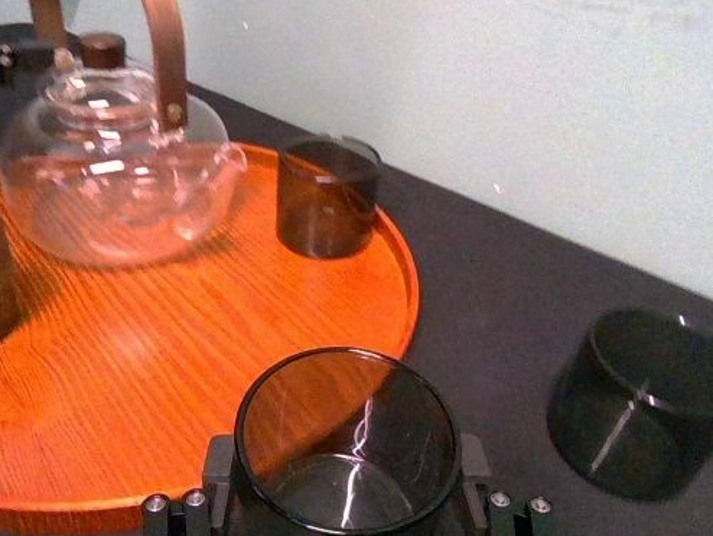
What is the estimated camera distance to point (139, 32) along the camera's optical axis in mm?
700

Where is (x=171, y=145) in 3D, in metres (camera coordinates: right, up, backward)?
(-0.105, 0.069, -0.317)

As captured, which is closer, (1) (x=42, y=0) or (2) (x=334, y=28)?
(1) (x=42, y=0)

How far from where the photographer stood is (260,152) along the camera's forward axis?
1.556 ft

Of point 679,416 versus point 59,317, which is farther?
point 59,317

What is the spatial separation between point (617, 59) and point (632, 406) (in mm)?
262

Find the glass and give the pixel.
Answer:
(348, 437)

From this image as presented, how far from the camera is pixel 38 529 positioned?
0.207 m

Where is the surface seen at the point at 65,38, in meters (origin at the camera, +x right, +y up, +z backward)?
(-0.187, 0.148, -0.356)

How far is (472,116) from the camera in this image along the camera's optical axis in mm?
476

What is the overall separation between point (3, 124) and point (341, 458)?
48.7 centimetres

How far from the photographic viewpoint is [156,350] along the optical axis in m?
0.295

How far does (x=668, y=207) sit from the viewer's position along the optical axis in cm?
41.3

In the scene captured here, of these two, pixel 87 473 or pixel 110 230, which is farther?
pixel 110 230

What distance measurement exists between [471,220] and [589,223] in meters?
0.090

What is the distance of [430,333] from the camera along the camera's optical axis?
1.116ft

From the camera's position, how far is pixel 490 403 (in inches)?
11.75

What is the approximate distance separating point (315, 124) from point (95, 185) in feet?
1.010
